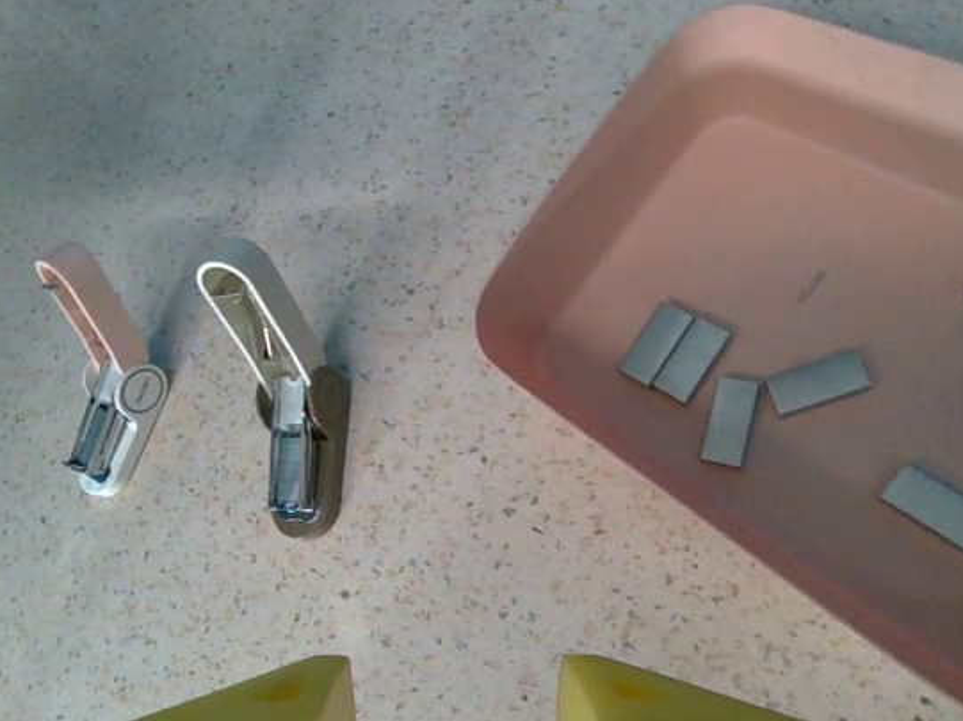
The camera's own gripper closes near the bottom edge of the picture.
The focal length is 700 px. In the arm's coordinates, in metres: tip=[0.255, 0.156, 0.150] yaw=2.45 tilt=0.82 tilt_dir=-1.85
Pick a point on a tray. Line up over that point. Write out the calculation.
Tray: pixel (584, 230)
Spot straight below the gripper: (632, 654)
Offset right in the picture ≈ -0.001 m
Offset up in the picture ≈ 0.135 m
Picture right, in the arm's axes = (cos(yaw), sin(yaw)) = (cos(2.45), sin(2.45)) = (-0.770, 0.638)
Picture up, in the arm's axes = (-sin(yaw), cos(yaw)) = (-0.638, -0.770)
Move = offset right * picture right + offset up * picture up = -0.001 * (-0.770, 0.638) + 0.135 * (-0.638, -0.770) = (-0.085, -0.105) m
New position = tip + move = (0.255, 0.156) + (-0.085, -0.105) = (0.170, 0.051) m
Distance to move = sqrt((-0.085)^2 + (-0.105)^2) = 0.135 m
Lined up already (within 0.02 m)? 0.135 >= 0.02, so no
